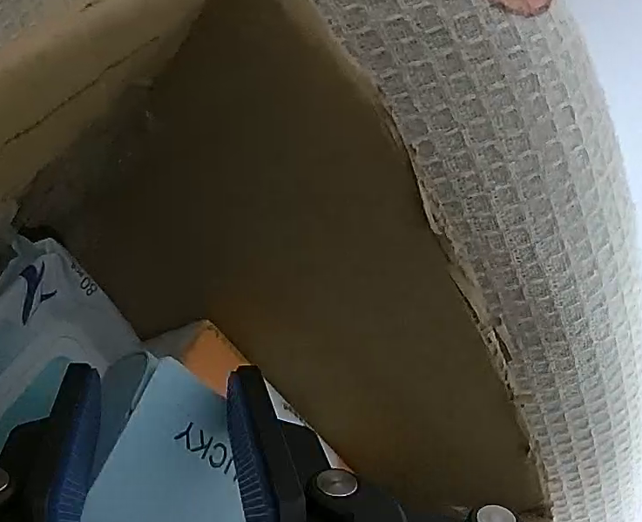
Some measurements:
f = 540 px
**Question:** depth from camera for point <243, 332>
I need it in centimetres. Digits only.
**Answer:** 20.5

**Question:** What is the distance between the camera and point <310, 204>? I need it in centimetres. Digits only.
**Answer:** 16.3

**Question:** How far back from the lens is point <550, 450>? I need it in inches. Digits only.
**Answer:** 9.8

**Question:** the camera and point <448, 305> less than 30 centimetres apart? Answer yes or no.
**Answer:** yes

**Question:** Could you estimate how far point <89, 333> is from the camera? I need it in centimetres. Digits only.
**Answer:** 16.5

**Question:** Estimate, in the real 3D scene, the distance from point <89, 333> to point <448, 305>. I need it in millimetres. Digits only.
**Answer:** 119

